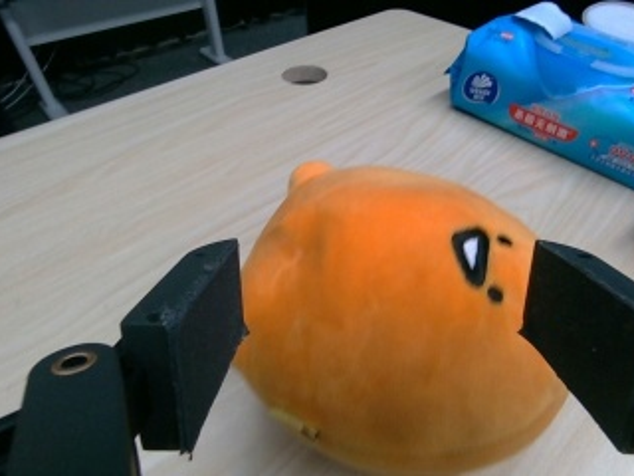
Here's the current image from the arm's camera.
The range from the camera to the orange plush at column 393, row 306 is 4.7in.
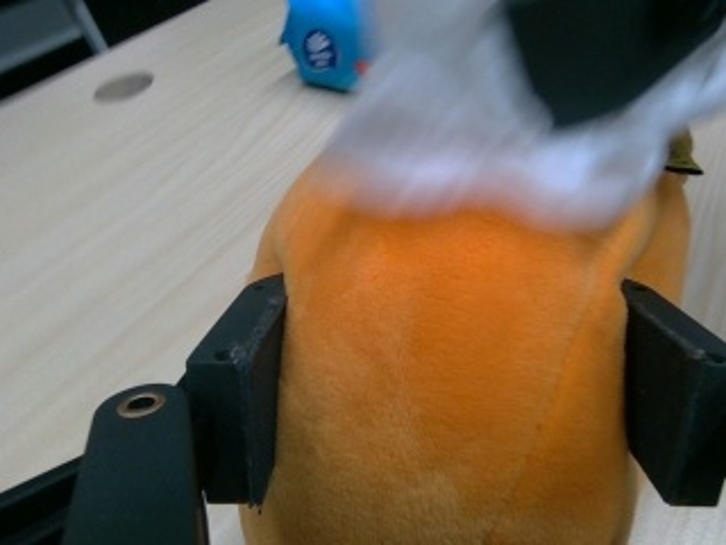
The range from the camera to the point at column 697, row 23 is 2.5in.
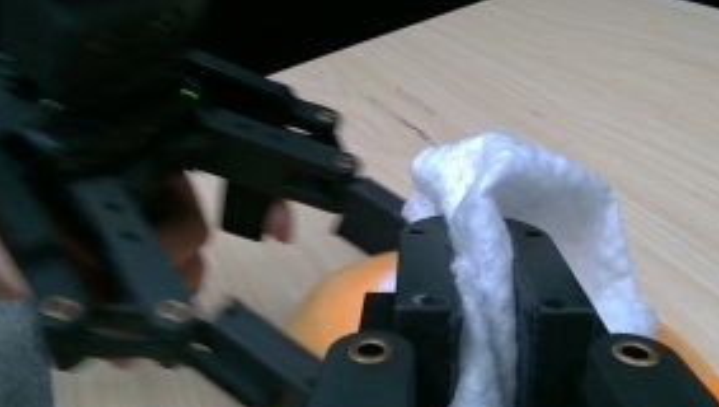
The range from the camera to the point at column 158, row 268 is 5.4in.
